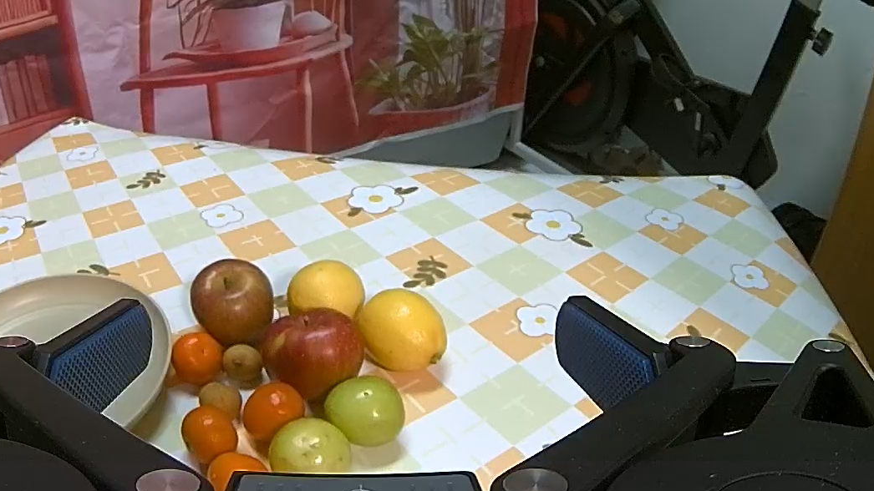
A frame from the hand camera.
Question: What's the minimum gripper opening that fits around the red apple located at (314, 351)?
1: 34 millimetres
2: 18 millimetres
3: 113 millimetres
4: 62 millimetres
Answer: 4

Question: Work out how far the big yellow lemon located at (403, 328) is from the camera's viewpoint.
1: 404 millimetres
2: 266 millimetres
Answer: 1

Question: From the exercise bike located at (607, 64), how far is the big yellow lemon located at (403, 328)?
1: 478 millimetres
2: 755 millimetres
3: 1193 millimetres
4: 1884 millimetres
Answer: 3

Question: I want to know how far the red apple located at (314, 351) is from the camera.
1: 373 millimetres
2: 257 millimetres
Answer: 1

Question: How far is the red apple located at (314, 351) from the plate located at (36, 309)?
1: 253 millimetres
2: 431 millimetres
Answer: 1

